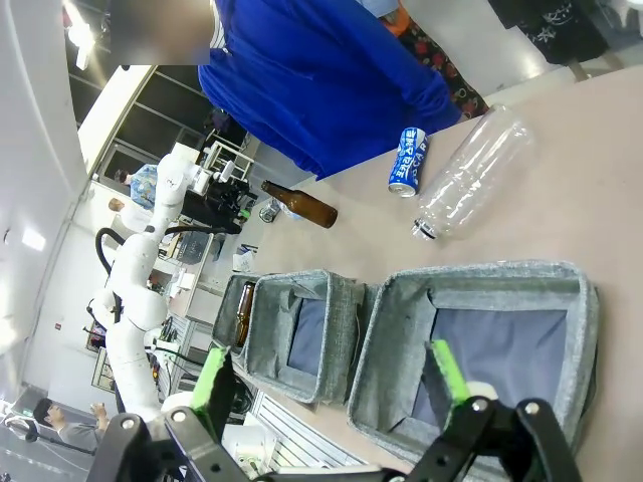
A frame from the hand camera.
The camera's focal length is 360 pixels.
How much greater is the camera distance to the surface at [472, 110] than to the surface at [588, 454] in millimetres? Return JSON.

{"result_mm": 1008}

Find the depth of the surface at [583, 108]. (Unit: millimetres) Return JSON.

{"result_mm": 383}

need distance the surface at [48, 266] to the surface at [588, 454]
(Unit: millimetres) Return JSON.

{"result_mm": 6426}

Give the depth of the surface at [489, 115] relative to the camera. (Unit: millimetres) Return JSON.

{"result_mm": 537}

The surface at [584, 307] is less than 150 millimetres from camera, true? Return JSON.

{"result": false}

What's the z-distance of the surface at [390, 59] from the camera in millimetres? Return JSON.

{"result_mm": 652}

